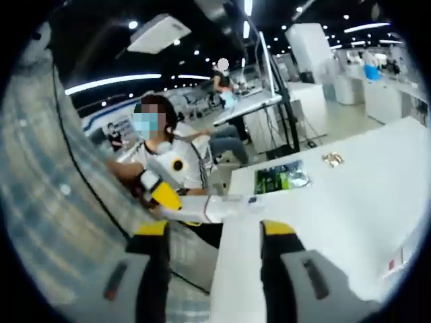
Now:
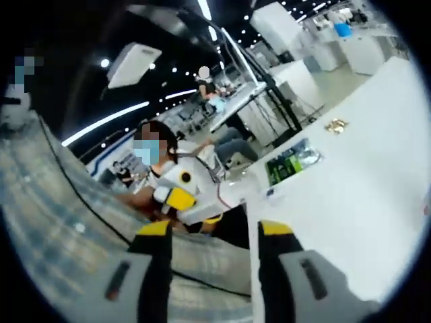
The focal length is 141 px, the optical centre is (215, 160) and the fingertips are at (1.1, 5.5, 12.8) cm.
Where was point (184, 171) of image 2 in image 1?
[178, 158]
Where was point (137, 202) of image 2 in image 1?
[123, 175]
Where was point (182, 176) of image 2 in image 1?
[174, 164]
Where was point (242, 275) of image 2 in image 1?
[206, 271]
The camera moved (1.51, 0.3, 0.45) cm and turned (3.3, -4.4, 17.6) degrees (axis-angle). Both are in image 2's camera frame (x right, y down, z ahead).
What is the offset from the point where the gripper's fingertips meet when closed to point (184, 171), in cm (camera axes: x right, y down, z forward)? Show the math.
Match in image 1: (178, 158)
Lens distortion: small
Corrected for the turn = (178, 158) rotated by (-3.3, 4.4, -17.6) degrees = (191, 175)
Parallax in x = 191 - 184 = 7 px, too small to triangulate
Depth by eye ≈ 29.0 cm
Right of the camera = (x - centre x) × depth / focal length = (184 - 215) × 29.0 / 141 = -6.4 cm
Down from the camera = (y - centre y) × depth / focal length = (171 - 160) × 29.0 / 141 = 2.3 cm
From the fingertips = (right, down, depth) - fingertips = (-6.4, 2.3, 29.0) - (1.1, 5.5, 12.8) = (-7.5, -3.2, 16.2) cm
Is that point where the fingertips would close? no
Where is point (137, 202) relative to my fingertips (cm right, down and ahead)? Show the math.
Match in image 1: (123, 175)
Lens distortion: too large to triangulate
Depth by eye ≈ 25.9 cm
Right of the camera ≈ -16.5 cm
Down from the camera ≈ 9.1 cm
From the fingertips = (right, down, depth) - fingertips = (-16.5, 9.1, 25.9) - (1.1, 5.5, 12.8) = (-17.6, 3.6, 13.1) cm
Is that point where the fingertips would close? no
